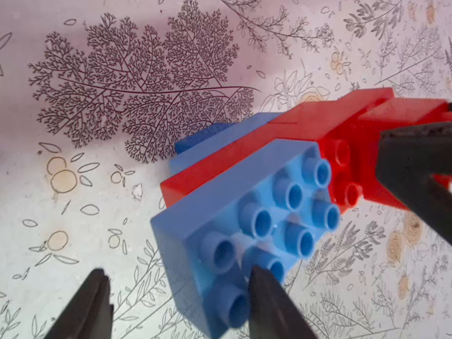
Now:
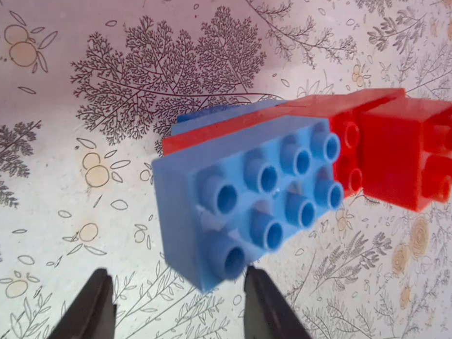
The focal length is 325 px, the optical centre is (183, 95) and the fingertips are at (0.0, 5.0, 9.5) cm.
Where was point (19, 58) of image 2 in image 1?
out of view
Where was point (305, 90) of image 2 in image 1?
[283, 81]
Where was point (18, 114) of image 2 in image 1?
out of view
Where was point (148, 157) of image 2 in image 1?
[118, 158]
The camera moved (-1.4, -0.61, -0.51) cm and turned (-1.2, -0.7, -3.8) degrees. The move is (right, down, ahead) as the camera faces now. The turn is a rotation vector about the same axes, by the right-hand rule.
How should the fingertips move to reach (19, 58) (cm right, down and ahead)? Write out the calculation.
In image 1: out of view, so can't triangulate
Depth by eye ≈ 13.7 cm
Right of the camera = (x − centre x) × depth / focal length = (19 − 183) × 13.7 / 325 = -6.9 cm
Down from the camera = (y − centre y) × depth / focal length = (58 − 95) × 13.7 / 325 = -1.6 cm
From the fingertips = (right, down, depth) − fingertips = (-6.9, -1.6, 13.7) − (0.0, 5.0, 9.5) = (-6.9, -6.6, 4.2) cm
Between the fingers? no
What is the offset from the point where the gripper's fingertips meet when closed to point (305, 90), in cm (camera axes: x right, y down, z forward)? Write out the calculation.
In image 1: (283, 81)
Lens distortion: small
With the camera's turn undone = (283, 81) rotated by (1.2, 0.7, 3.8) degrees = (288, 81)
Shift in x = 288 − 305 = -17 px
Pixels from centre = 288 − 183 = 105 px
Depth = (focal length × move right − pixels from centre × move ahead) / shift = (325 × (-1.4) − 105 × (-0.51)) / (-17) = (-455 − (-53.55)) / (-17) = -401.45 / (-17) = 23.6 cm
Right of the camera = (x − centre x) × depth / focal length = (305 − 183) × 23.6 / 325 = 8.9 cm
Down from the camera = (y − centre y) × depth / focal length = (90 − 95) × 23.6 / 325 = -0.4 cm
From the fingertips = (right, down, depth) − fingertips = (8.9, -0.4, 23.6) − (0.0, 5.0, 9.5) = (8.9, -5.4, 14.1) cm
Between the fingers? no
